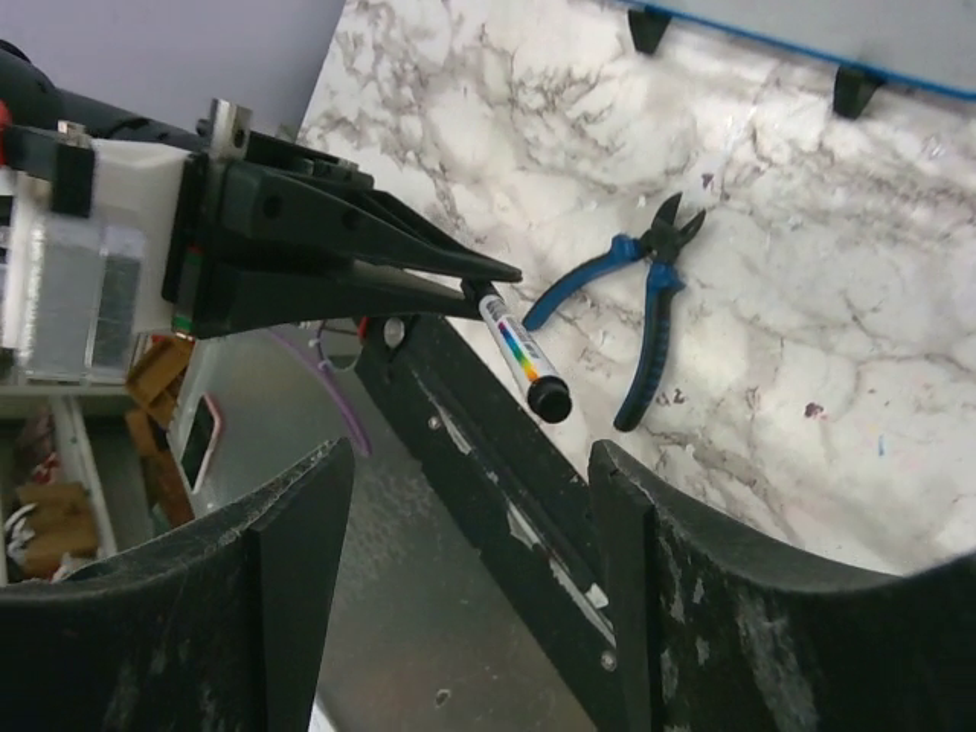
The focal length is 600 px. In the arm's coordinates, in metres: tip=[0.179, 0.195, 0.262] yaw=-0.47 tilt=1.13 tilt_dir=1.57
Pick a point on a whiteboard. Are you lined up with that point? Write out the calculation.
Whiteboard: pixel (912, 41)
Spot straight below the gripper: (800, 425)
Offset right in the picture: about 0.070 m
Offset up in the picture: about 0.168 m
Picture right, in the arm's axes = (cos(yaw), sin(yaw)) = (cos(-0.47), sin(-0.47)) = (0.892, -0.453)
Picture up, in the arm's axes = (-sin(yaw), cos(yaw)) = (0.453, 0.892)
Move = offset right * picture right + offset up * picture up = 0.070 * (0.892, -0.453) + 0.168 * (0.453, 0.892) = (0.139, 0.118) m
Target = tip + move = (0.179, 0.195) + (0.139, 0.118) = (0.318, 0.313) m
Length of the move = sqrt(0.139^2 + 0.118^2) = 0.182 m
Lined up (within 0.02 m)? 0.182 >= 0.02, so no
